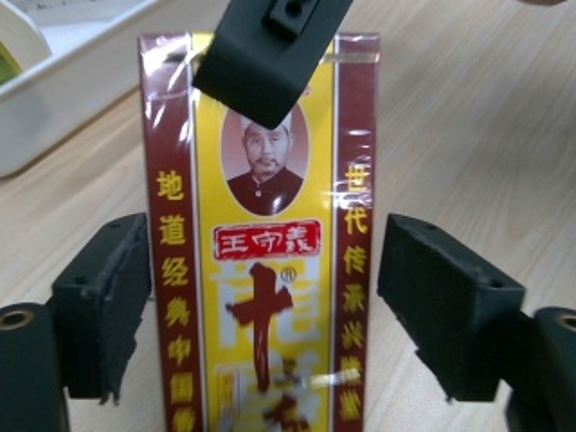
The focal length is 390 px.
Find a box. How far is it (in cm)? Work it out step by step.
Location: (260, 193)
Endpoints: (150, 232), (371, 232)
Apparent size = 371 − 150 = 221 px
True size ≈ 4.9 cm
Distance from the camera = focal length × true size ÷ apparent size = 390 × 4.9 ÷ 221 = 8.6 cm
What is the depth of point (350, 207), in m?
0.09
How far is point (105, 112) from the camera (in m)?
0.21
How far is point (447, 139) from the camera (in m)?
0.22
